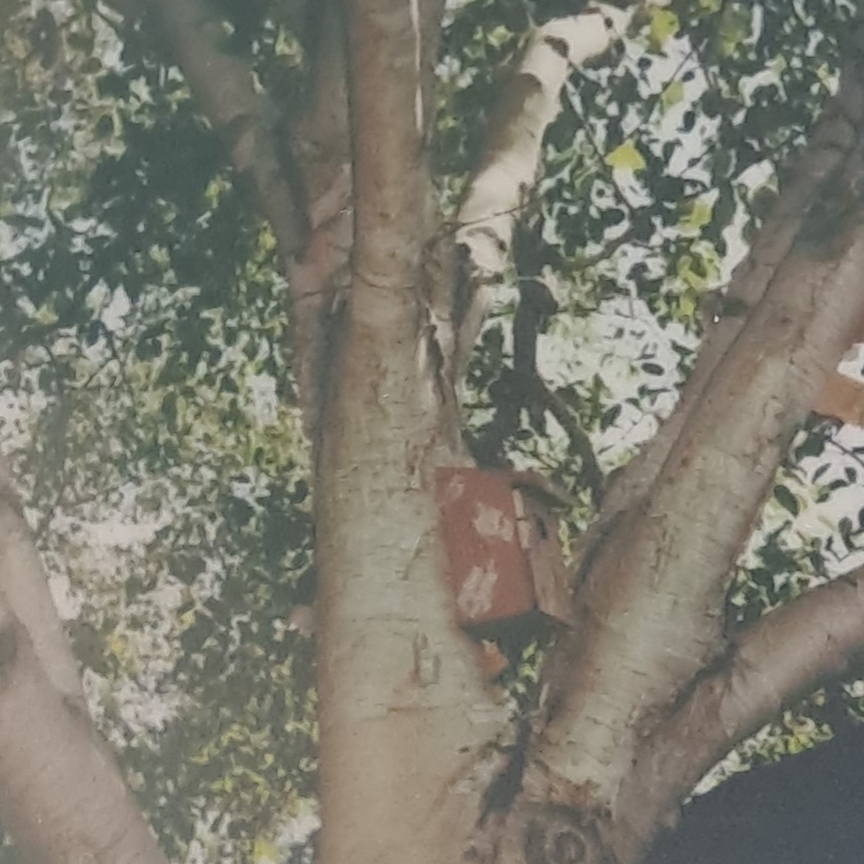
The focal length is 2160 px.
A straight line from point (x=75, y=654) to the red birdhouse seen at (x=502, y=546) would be 0.53 meters long.
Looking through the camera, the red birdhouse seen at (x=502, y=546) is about 2.60 meters away.
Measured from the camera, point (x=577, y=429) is 2.60 meters away.
